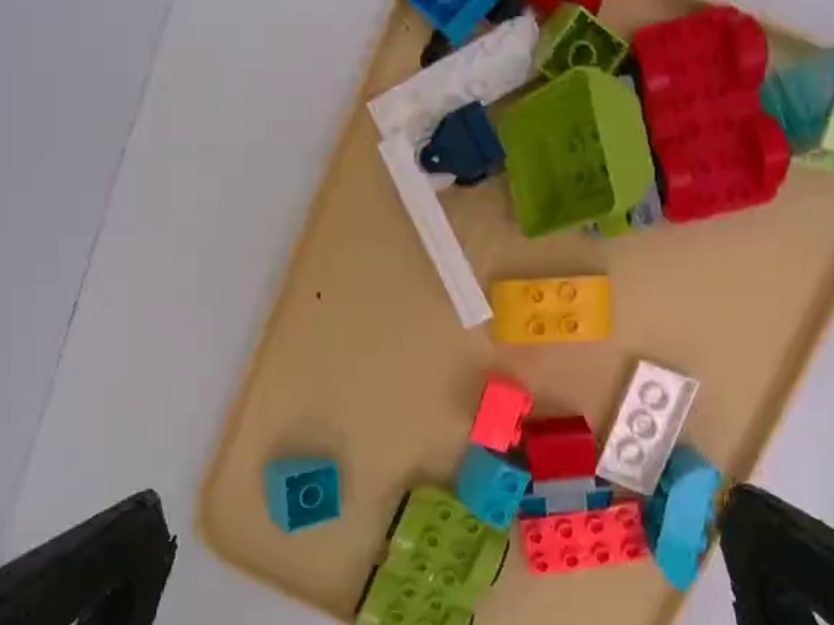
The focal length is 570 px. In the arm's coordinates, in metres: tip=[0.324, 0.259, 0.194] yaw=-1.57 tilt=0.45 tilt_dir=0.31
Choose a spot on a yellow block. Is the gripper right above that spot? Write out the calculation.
Yellow block: at (549, 309)
Going straight down, the gripper lands at: (505, 363)
Gap right in the image: about 0.023 m
Gap up in the image: about 0.030 m
Image right, in the arm's axes = (cos(yaw), sin(yaw)) = (cos(-1.57), sin(-1.57)) = (0.001, -1.000)
Image up, in the arm's axes = (-sin(yaw), cos(yaw)) = (1.000, 0.001)
Move = gap right * image right + gap up * image up = 0.023 * (0.001, -1.000) + 0.030 * (1.000, 0.001) = (0.030, -0.023) m
Target = tip + move = (0.324, 0.259) + (0.030, -0.023) = (0.354, 0.236) m
Distance to move = sqrt(0.030^2 + (-0.023)^2) = 0.038 m
Lined up (within 0.02 m)? 0.038 >= 0.02, so no
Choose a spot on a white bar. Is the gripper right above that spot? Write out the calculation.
White bar: at (435, 233)
Going straight down, the gripper lands at: (505, 363)
Gap right in the image: about -0.031 m
Gap up in the image: about 0.066 m
Image right, in the arm's axes = (cos(yaw), sin(yaw)) = (cos(-1.57), sin(-1.57)) = (0.001, -1.000)
Image up, in the arm's axes = (-sin(yaw), cos(yaw)) = (1.000, 0.001)
Move = gap right * image right + gap up * image up = -0.031 * (0.001, -1.000) + 0.066 * (1.000, 0.001) = (0.066, 0.031) m
Target = tip + move = (0.324, 0.259) + (0.066, 0.031) = (0.390, 0.290) m
Distance to move = sqrt(0.066^2 + 0.031^2) = 0.073 m
Lined up (within 0.02 m)? 0.073 >= 0.02, so no
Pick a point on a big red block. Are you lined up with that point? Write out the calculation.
Big red block: at (708, 110)
Going straight down, the gripper lands at: (505, 363)
Gap right in the image: about 0.096 m
Gap up in the image: about 0.121 m
Image right, in the arm's axes = (cos(yaw), sin(yaw)) = (cos(-1.57), sin(-1.57)) = (0.001, -1.000)
Image up, in the arm's axes = (-sin(yaw), cos(yaw)) = (1.000, 0.001)
Move = gap right * image right + gap up * image up = 0.096 * (0.001, -1.000) + 0.121 * (1.000, 0.001) = (0.121, -0.096) m
Target = tip + move = (0.324, 0.259) + (0.121, -0.096) = (0.445, 0.163) m
Distance to move = sqrt(0.121^2 + (-0.096)^2) = 0.154 m
Lined up (within 0.02 m)? 0.154 >= 0.02, so no
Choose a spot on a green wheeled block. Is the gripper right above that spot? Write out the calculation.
Green wheeled block: at (435, 568)
Going straight down, the gripper lands at: (505, 363)
Gap right in the image: about -0.037 m
Gap up in the image: about -0.108 m
Image right, in the arm's axes = (cos(yaw), sin(yaw)) = (cos(-1.57), sin(-1.57)) = (0.001, -1.000)
Image up, in the arm's axes = (-sin(yaw), cos(yaw)) = (1.000, 0.001)
Move = gap right * image right + gap up * image up = -0.037 * (0.001, -1.000) + (-0.108) * (1.000, 0.001) = (-0.108, 0.037) m
Target = tip + move = (0.324, 0.259) + (-0.108, 0.037) = (0.216, 0.296) m
Distance to move = sqrt((-0.108)^2 + 0.037^2) = 0.114 m
Lined up (within 0.02 m)? 0.114 >= 0.02, so no
